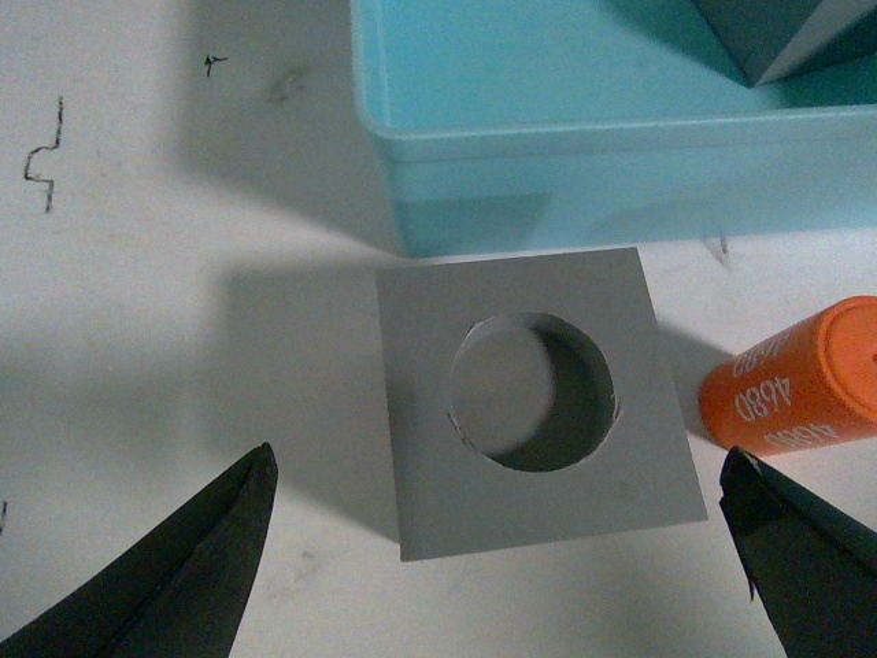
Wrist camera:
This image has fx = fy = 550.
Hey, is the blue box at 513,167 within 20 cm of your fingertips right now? Yes.
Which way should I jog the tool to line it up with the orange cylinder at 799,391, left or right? right
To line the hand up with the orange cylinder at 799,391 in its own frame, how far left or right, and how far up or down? 11.4 cm to the right, then 3.9 cm down.
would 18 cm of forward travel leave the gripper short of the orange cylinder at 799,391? No.
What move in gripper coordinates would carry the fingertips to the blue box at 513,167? 1.7 cm to the right, then 2.5 cm up, then 11.7 cm forward.
